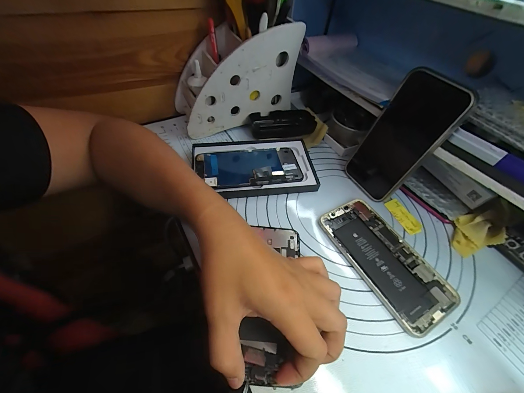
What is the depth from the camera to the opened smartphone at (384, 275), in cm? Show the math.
Opposite edges: (336, 208), (440, 321)
True span across the view ≈ 17.5 cm
Span in the image = √((440 - 336)² + (321 - 208)²) = 154 px
Focal length ≈ 230 px
Distance = focal length × true span / span in the image = 230 × 17.5 / 154 = 26.1 cm
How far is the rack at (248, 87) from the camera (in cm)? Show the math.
Opposite edges: (178, 82), (292, 81)
True span across the view ≈ 17.6 cm
Span in the image = √((292 - 178)² + (82 - 81)²) = 114 px
Distance = focal length × true span / span in the image = 230 × 17.6 / 114 = 35.5 cm
